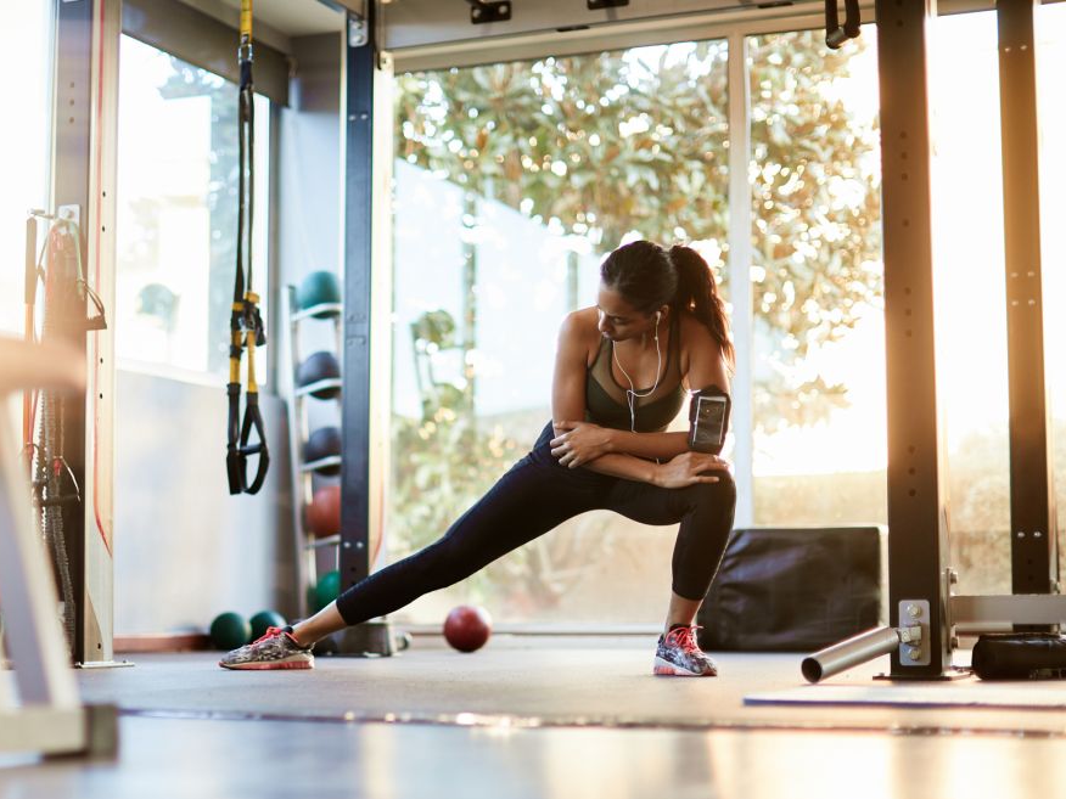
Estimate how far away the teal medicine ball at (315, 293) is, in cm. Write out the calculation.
Edge pixels: (290, 290), (340, 290)
Physical span ≈ 20.6 cm
Apparent span = 340 − 290 = 50 px
Focal length ≈ 1560 px
Depth = focal length × physical span ÷ apparent span = 1560 × 20.6 ÷ 50 = 642.7 cm
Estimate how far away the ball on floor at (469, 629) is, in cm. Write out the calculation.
Edge pixels: (441, 630), (491, 630)
Physical span ≈ 17.8 cm
Apparent span = 491 − 441 = 50 px
Depth = focal length × physical span ÷ apparent span = 1560 × 17.8 ÷ 50 = 555.4 cm
